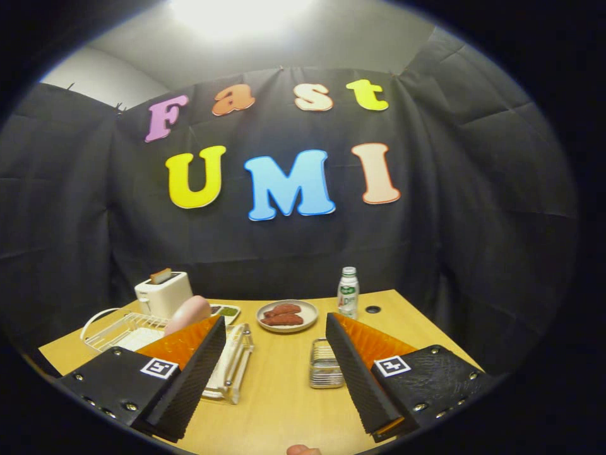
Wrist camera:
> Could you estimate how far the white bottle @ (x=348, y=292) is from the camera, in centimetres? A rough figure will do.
52 cm.
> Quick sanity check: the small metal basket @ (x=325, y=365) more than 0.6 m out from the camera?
No.
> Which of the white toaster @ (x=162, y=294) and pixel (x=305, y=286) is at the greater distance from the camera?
Pixel (x=305, y=286).
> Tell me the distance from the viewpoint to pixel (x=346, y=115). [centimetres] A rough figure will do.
80 cm.
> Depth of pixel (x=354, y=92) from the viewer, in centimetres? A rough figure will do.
79 cm.
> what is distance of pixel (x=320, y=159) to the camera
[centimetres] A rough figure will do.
81 cm.
